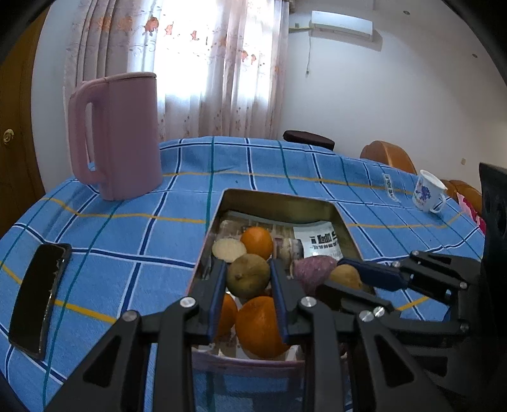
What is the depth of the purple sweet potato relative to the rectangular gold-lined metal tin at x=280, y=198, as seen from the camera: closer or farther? closer
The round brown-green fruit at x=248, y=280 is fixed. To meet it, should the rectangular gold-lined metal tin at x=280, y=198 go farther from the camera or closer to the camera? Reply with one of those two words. closer
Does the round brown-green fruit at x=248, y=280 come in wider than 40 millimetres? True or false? false
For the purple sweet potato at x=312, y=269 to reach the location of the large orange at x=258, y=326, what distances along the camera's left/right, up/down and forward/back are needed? 44 millimetres left, then 26 millimetres down, then 37 millimetres back
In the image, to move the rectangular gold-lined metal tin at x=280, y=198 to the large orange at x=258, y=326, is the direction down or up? down
